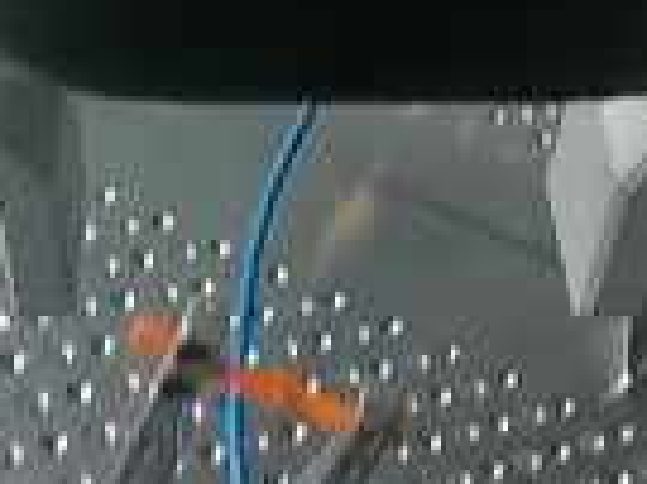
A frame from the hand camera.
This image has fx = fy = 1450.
In camera coordinates, the orange-tabbed fork clip at (150, 467) has a depth of 21 cm.
Of point (448, 213) and point (98, 242), the one sitting further away is point (448, 213).
In the comparison between point (347, 481) and point (26, 481), the closer to the camera is point (347, 481).
